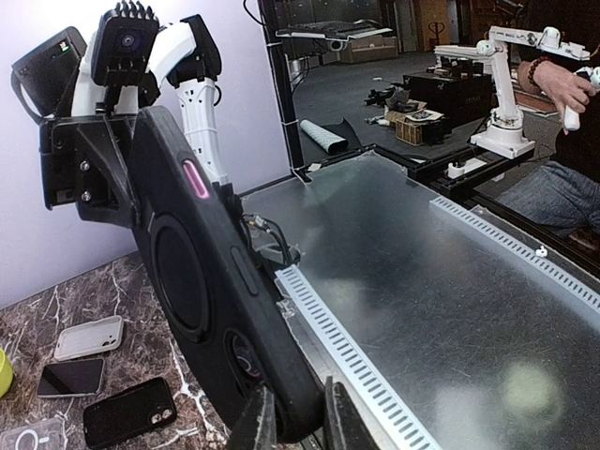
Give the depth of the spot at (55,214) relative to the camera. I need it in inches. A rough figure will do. 25
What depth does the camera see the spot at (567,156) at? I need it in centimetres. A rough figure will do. 62
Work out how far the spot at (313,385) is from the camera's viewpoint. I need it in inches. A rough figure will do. 3
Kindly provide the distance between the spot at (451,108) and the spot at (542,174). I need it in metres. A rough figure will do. 2.73
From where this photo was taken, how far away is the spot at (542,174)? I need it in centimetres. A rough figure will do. 70
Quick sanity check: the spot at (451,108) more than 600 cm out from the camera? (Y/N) N
